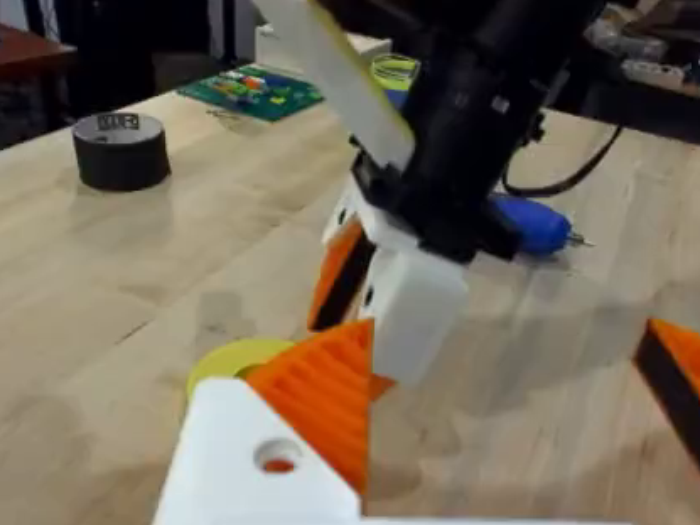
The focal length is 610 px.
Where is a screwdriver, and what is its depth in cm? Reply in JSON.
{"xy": [550, 233], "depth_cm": 53.6}
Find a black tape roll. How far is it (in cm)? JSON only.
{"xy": [118, 139], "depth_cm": 57.4}
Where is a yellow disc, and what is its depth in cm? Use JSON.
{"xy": [243, 355], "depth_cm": 39.3}
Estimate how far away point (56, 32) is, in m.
2.33
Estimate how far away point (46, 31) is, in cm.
233.2
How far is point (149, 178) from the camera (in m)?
0.59
